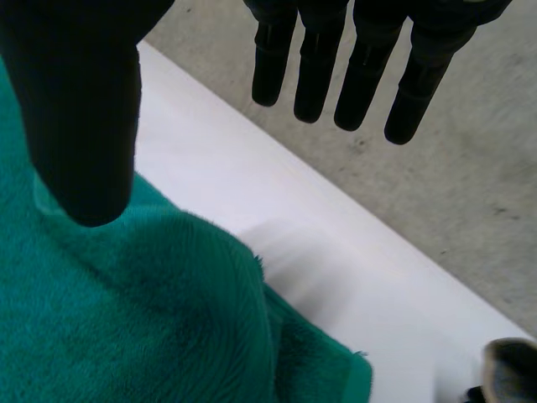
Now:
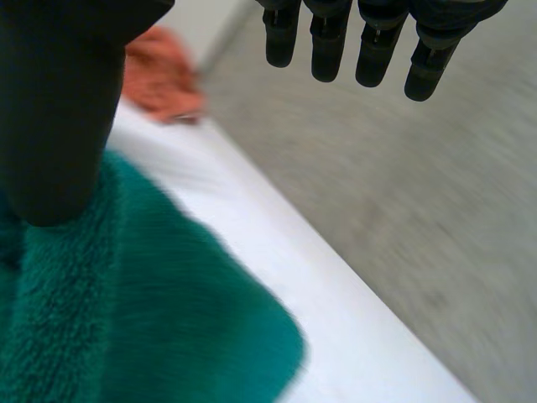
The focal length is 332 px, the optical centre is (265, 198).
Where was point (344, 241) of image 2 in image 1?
[245, 101]
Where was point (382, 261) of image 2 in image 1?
[284, 109]
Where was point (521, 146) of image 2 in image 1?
out of view
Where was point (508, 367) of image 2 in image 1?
[419, 174]
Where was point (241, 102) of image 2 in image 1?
out of view
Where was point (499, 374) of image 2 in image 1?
[412, 184]
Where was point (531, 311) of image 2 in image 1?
[432, 106]
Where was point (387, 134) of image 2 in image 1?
out of view
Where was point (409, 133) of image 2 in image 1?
out of view
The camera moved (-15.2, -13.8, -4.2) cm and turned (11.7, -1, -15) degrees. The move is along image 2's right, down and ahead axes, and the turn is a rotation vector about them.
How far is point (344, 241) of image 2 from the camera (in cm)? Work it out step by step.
Match in image 1: (245, 101)
Lens distortion: small
Without the rotation = (245, 101) rotated by (-11.7, 1, 15) degrees = (268, 170)
Disparity in x = 268 - 344 = -76 px
Pixels from centre = 268 - 265 = 3 px
Depth = (focal length × move right - pixels from centre × move ahead) / disparity = (332 × (-15.2) - 3 × (-4.2)) / (-76) = (-5046.4 - (-12.6)) / (-76) = -5033.8 / (-76) = 66.2 cm
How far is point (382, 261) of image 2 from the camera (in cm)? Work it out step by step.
Match in image 1: (284, 109)
Lens distortion: small
Without the rotation = (284, 109) rotated by (-11.7, 1, 15) degrees = (302, 186)
Disparity in x = 302 - 382 = -80 px
Pixels from centre = 302 - 265 = 37 px
Depth = (focal length × move right - pixels from centre × move ahead) / disparity = (332 × (-15.2) - 37 × (-4.2)) / (-80) = (-5046.4 - (-155.4)) / (-80) = -4891 / (-80) = 61.1 cm
